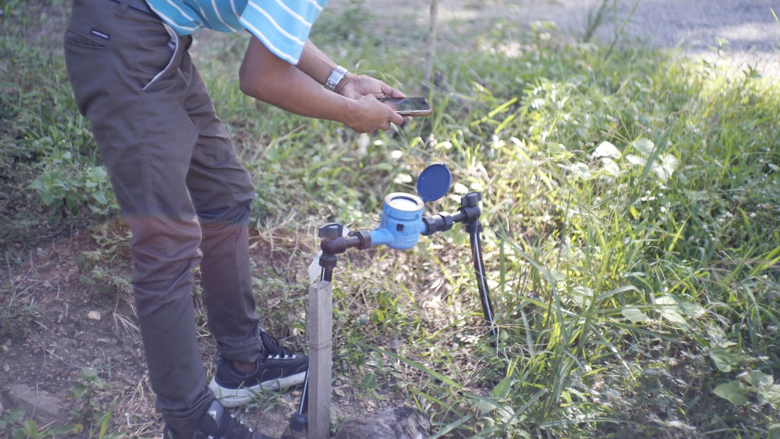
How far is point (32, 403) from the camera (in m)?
2.154
